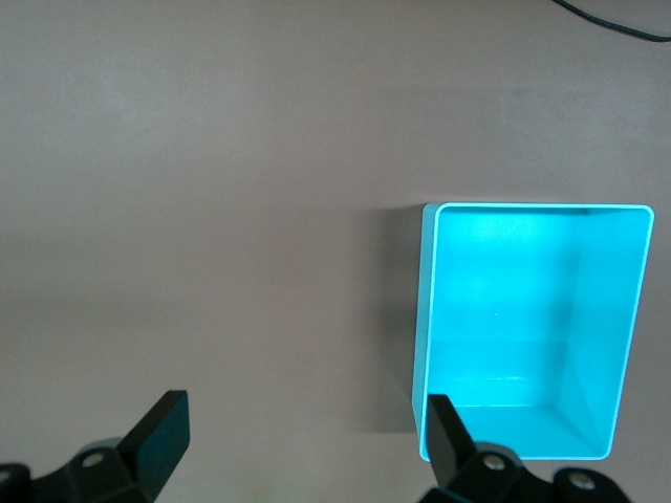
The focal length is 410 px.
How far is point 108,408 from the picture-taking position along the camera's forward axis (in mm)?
581

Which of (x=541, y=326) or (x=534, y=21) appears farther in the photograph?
(x=541, y=326)

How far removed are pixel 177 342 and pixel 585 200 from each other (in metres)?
0.586

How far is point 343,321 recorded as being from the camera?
1.844 feet

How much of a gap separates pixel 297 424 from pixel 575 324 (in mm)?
423

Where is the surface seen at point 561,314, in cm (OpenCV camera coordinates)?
(31.7, 8.7, 57.1)

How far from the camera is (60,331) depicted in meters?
0.554

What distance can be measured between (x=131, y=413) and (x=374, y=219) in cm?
44.7

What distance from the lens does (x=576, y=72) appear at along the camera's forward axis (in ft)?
1.641

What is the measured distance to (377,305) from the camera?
55.9cm

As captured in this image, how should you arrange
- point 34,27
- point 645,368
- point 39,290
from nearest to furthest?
point 34,27 → point 39,290 → point 645,368

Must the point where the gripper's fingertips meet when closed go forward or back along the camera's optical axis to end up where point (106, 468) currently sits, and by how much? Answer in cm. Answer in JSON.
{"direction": "back", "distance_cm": 6.2}

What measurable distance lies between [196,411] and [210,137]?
38.5cm

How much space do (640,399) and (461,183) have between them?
43.2cm

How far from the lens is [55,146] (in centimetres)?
50.2

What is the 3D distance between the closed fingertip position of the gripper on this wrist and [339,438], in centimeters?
48.9

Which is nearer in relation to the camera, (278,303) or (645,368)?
(278,303)

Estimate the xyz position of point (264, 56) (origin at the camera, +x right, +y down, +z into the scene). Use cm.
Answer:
(-8.8, -23.8, 48.6)

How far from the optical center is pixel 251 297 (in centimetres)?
55.1

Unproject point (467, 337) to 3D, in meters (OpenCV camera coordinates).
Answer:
(0.183, 0.120, 0.574)

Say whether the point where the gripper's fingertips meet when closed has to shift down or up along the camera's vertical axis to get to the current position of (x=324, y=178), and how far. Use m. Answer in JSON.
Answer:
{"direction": "up", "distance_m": 0.155}

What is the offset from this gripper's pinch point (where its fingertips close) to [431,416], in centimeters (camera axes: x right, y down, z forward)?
(4.2, -0.4, -2.7)

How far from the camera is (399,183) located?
52.4 centimetres

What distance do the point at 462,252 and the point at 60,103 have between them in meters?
0.542

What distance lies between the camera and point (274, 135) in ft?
1.662

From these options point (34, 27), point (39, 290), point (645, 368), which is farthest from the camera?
point (645, 368)

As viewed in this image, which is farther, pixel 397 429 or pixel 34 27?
pixel 397 429
